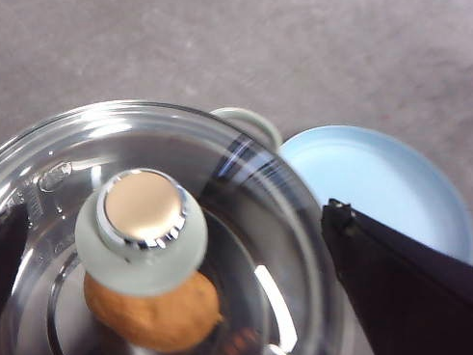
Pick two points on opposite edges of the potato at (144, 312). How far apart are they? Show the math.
Real span ≈ 8.4 cm
Edges: (94, 313), (219, 311)
Span in pixels = sqrt((219 - 94)^2 + (313 - 311)^2) = 125 px
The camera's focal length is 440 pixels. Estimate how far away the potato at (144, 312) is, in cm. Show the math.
Distance = focal length * real span / span in pixels = 440 * 8.4 / 125 = 29.6 cm
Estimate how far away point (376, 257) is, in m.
0.10
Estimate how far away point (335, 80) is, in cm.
58.1
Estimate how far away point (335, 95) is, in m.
0.56
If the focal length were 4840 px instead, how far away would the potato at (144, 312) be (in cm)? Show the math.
Distance = focal length * real span / span in pixels = 4840 * 8.4 / 125 = 325.2 cm
